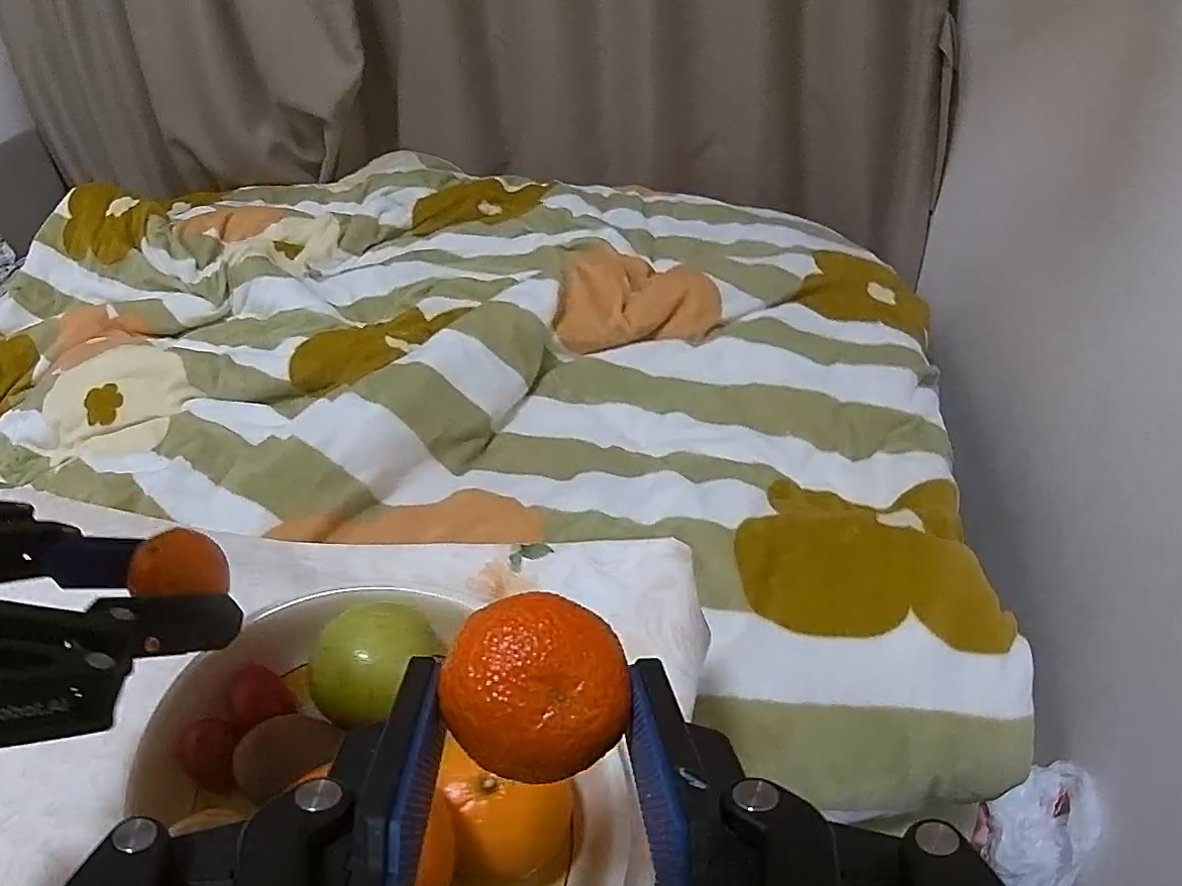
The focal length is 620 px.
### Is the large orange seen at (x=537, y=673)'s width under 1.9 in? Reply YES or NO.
YES

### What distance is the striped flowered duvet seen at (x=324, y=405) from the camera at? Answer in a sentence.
The camera depth at the striped flowered duvet is 23.2 in.

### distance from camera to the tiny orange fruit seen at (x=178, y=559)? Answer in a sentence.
The distance between the lens and the tiny orange fruit seen at (x=178, y=559) is 6.9 in.

